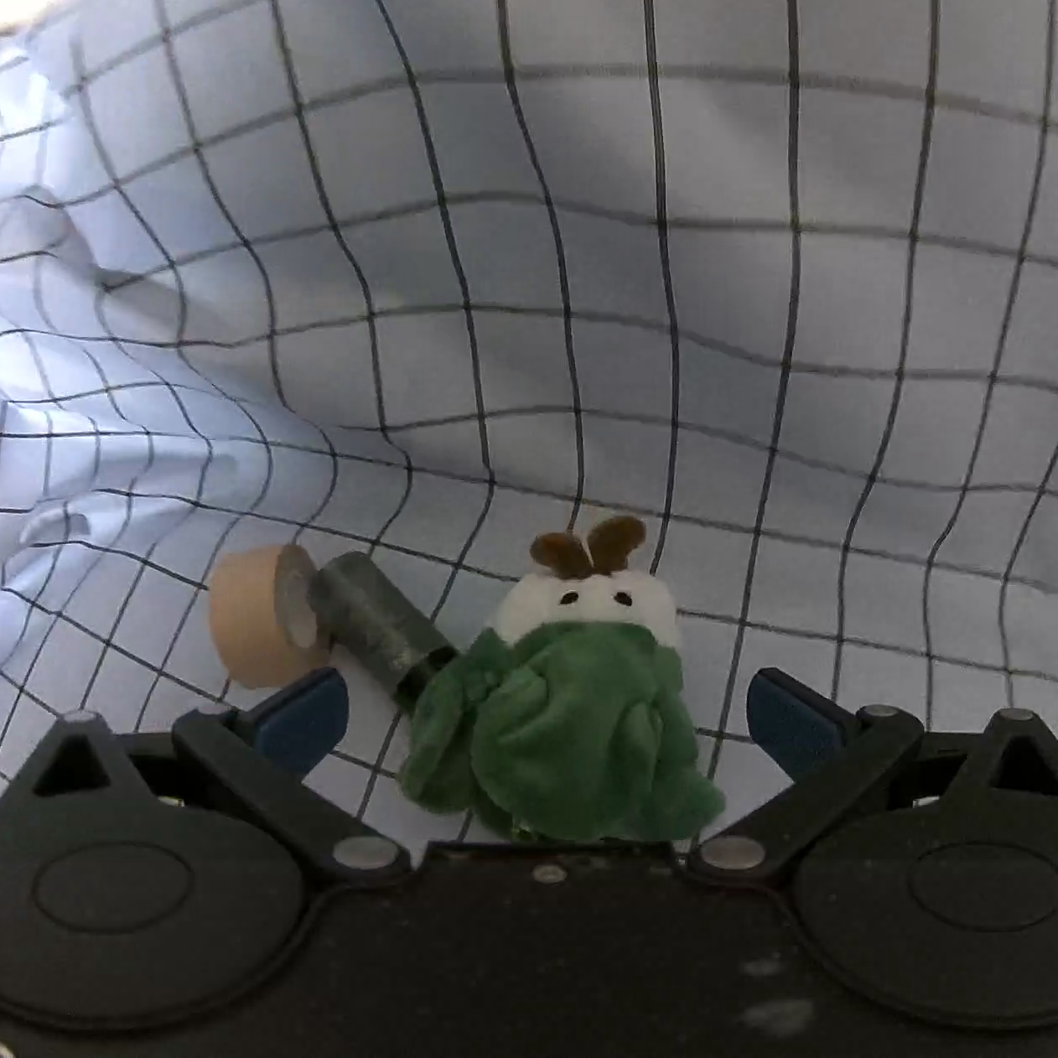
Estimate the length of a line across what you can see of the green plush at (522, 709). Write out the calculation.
Real span ≈ 6.8 cm
Endpoints: (410, 738), (682, 669)
Apparent span = √((682 − 410)² + (738 − 669)²) = 281 px
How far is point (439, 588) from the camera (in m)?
0.212
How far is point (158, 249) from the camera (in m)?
0.149
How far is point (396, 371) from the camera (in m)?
0.188
